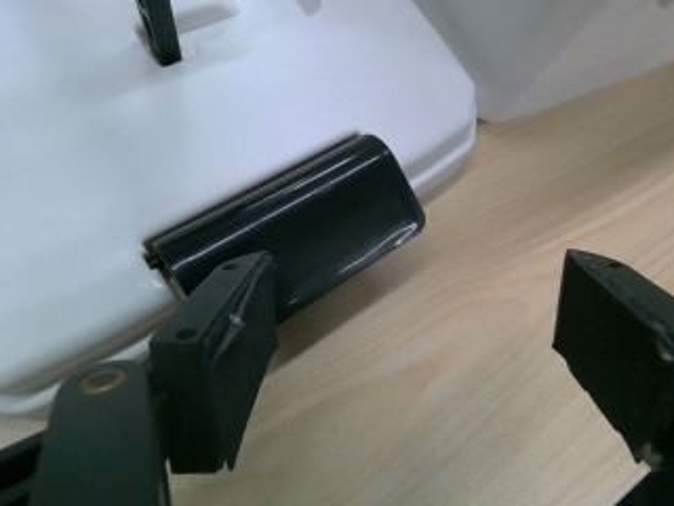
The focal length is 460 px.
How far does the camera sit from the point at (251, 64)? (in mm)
144 millimeters.
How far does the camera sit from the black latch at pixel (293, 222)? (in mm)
123 millimeters.
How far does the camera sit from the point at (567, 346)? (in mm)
92 millimeters.
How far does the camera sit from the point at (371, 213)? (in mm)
130 millimeters.
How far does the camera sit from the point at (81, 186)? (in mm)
124 millimeters.
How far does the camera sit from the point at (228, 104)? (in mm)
138 millimeters.
